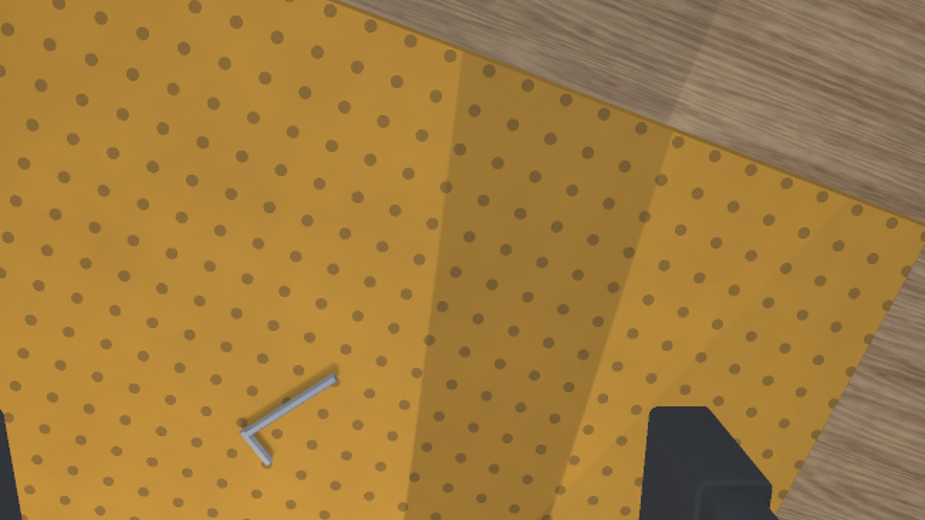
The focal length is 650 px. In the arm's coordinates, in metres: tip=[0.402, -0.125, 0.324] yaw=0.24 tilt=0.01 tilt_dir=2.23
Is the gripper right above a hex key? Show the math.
Hex key: pixel (279, 414)
Going straight down, the gripper lands at: (399, 208)
Offset right in the picture ≈ -0.066 m
Offset up in the picture ≈ -0.114 m
Picture right, in the arm's axes = (cos(yaw), sin(yaw)) = (cos(0.24), sin(0.24)) = (0.971, 0.238)
Picture up, in the arm's axes = (-sin(yaw), cos(yaw)) = (-0.238, 0.971)
Move = offset right · picture right + offset up · picture up = -0.066 · (0.971, 0.238) + (-0.114) · (-0.238, 0.971) = (-0.037, -0.126) m
Target = tip + move = (0.402, -0.125) + (-0.037, -0.126) = (0.365, -0.251) m
Length of the move = √((-0.037)² + (-0.126)²) = 0.131 m
Lined up (within 0.02 m)? 0.131 ≥ 0.02, so no
